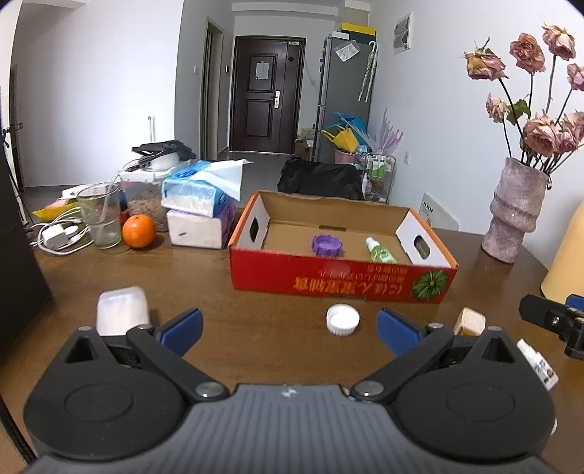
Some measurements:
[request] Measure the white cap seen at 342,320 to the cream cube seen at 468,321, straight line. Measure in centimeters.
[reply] 17.9 centimeters
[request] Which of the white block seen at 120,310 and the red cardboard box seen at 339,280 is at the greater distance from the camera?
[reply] The red cardboard box
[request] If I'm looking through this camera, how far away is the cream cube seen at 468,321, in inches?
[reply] 11.9 inches
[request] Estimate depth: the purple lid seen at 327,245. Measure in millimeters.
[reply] 478 millimeters
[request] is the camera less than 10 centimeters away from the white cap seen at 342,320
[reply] No
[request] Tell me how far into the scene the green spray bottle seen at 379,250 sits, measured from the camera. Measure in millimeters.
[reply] 456 millimeters
